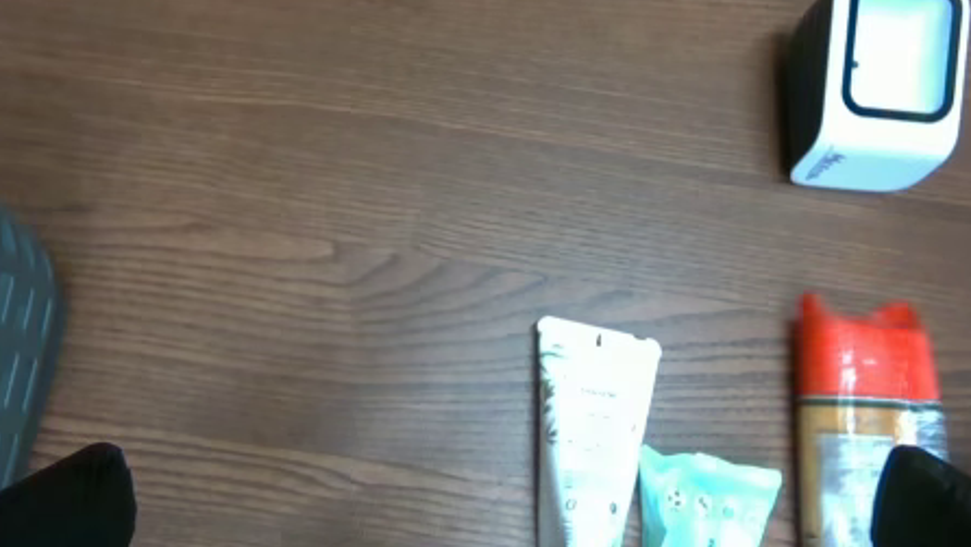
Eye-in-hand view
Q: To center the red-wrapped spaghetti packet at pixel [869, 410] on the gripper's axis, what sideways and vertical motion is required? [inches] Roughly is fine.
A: 8in to the right; 7in down.
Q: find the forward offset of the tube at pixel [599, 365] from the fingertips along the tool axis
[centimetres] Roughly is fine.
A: Approximately 27cm.
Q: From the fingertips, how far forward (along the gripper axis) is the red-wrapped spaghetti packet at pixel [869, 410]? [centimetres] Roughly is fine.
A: Approximately 24cm.
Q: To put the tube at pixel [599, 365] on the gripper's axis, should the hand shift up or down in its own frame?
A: Down.
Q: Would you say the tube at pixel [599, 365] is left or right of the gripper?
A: Right.
